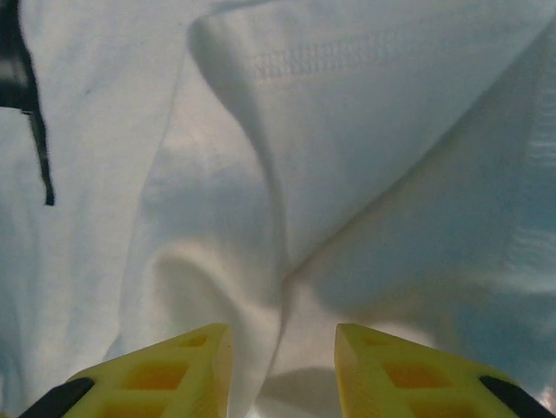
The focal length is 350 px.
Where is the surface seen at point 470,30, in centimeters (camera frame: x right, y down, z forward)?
(4.2, -3.9, 7.5)

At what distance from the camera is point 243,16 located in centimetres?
9.8

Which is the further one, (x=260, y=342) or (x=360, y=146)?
(x=260, y=342)

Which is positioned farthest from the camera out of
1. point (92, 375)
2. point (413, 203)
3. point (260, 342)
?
point (260, 342)

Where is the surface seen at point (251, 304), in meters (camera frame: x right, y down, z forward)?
(-0.009, 0.032, 0.117)

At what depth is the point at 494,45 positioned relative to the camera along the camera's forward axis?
0.244ft

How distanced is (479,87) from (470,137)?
0.035ft

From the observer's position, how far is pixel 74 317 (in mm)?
171

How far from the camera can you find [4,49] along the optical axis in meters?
0.150

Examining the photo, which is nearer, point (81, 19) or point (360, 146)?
point (360, 146)

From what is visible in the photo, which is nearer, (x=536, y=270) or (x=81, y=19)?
(x=536, y=270)

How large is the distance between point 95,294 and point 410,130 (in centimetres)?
14.9

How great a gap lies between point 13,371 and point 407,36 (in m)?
0.281

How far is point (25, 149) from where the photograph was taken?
0.156 meters

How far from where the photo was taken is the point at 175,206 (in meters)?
0.121

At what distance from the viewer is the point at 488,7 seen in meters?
0.073

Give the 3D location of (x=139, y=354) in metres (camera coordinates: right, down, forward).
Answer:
(-0.029, 0.030, 0.073)

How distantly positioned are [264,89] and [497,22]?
5.7 cm

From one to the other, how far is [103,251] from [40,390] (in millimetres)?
125

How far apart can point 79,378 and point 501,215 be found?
95 mm

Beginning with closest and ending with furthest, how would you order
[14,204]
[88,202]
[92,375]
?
[92,375]
[88,202]
[14,204]

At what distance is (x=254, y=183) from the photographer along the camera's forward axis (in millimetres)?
108

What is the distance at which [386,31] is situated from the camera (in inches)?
3.27
